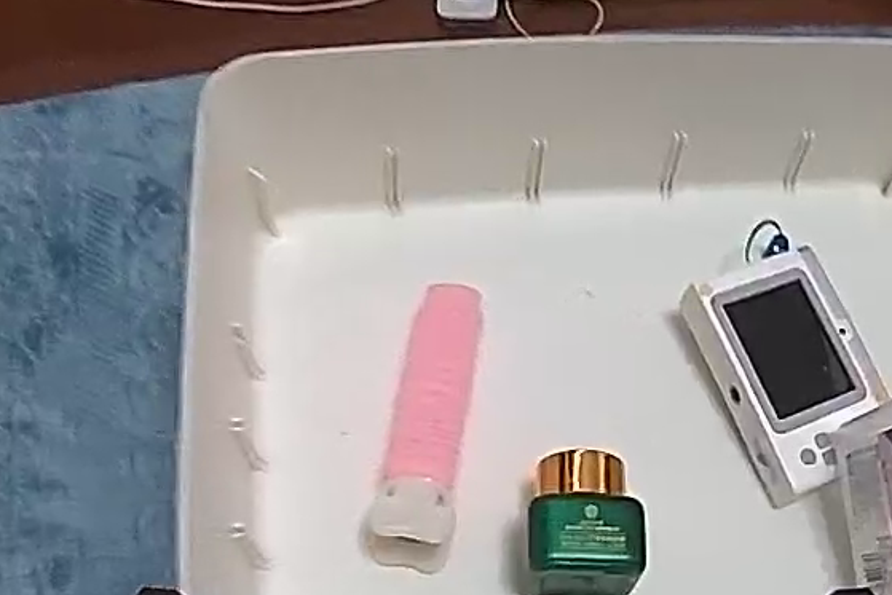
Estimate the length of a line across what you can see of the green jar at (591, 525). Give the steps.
Actual size ≈ 3.8 cm
Endpoints: (525, 525), (645, 525)
Size in pixels = 645 - 525 = 120 px
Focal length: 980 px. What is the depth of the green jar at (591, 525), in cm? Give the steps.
Depth = focal length × actual size / size in pixels = 980 × 3.8 / 120 = 31.0 cm
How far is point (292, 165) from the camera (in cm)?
37.5
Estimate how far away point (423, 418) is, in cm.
33.2
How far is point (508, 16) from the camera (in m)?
0.913
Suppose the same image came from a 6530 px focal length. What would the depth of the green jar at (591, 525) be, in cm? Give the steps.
Depth = focal length × actual size / size in pixels = 6530 × 3.8 / 120 = 206.8 cm
